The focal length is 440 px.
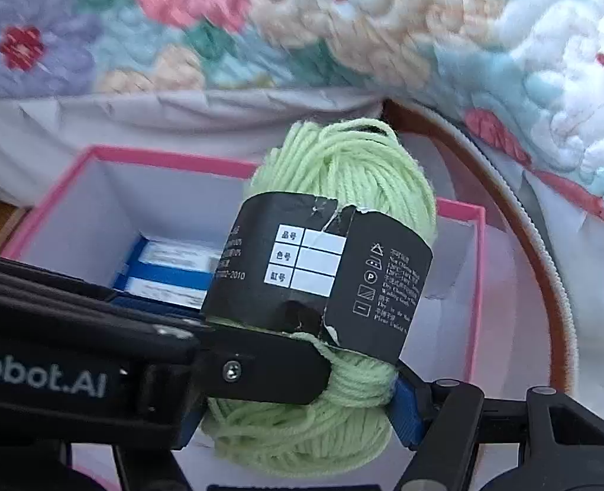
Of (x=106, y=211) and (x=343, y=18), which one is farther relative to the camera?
(x=106, y=211)

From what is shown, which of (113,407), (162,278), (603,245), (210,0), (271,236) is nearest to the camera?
(113,407)

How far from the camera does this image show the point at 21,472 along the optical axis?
5.2cm

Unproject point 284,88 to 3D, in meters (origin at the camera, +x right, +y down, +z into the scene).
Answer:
(-0.013, -0.114, 0.307)

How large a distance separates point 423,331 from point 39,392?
28.7 cm

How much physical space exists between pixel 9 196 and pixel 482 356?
489mm

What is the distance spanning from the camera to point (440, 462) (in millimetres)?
61

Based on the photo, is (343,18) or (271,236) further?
(343,18)

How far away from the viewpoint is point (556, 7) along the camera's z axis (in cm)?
13.9

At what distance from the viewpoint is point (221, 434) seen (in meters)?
0.109

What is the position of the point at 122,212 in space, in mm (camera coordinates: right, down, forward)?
(-153, -29, 354)

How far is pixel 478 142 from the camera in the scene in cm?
23.9

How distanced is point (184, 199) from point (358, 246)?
22.7cm

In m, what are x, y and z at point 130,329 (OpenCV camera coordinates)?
(-0.026, 0.013, 0.062)

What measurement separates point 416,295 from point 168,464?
3.39 inches

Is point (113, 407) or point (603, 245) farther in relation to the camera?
point (603, 245)

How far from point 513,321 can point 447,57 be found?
0.598ft

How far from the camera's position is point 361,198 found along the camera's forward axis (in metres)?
0.121

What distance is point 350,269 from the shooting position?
0.115m

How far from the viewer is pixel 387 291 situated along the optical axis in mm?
118

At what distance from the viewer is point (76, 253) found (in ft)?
1.013

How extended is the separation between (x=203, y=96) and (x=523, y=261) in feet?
0.861

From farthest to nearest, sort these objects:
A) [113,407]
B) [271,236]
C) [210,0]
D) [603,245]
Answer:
[210,0] → [603,245] → [271,236] → [113,407]
